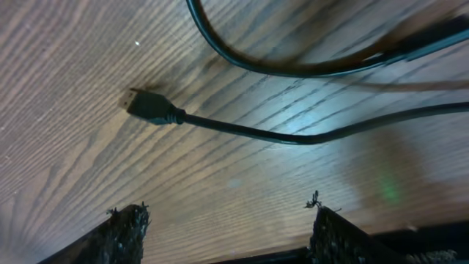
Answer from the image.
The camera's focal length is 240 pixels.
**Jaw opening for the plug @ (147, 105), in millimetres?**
Around 16 mm.

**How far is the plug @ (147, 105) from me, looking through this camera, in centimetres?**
Around 13.1 cm.

